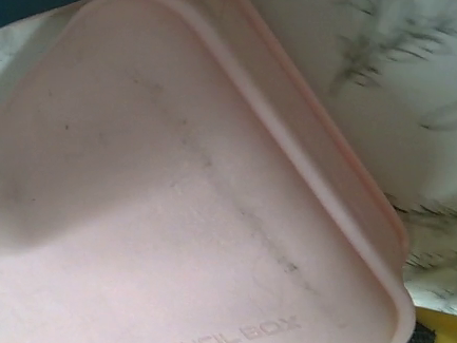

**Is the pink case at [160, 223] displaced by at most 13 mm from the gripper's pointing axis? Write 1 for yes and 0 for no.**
0

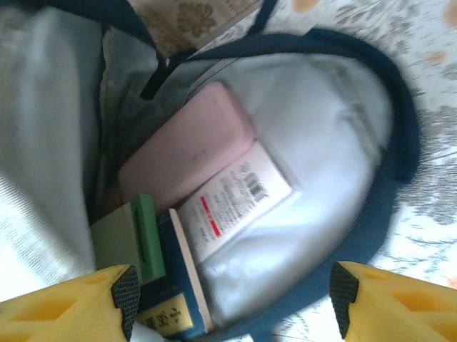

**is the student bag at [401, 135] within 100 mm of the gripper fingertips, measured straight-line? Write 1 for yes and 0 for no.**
0

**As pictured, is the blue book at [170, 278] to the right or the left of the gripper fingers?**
left

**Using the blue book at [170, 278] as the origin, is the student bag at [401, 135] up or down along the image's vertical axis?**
up

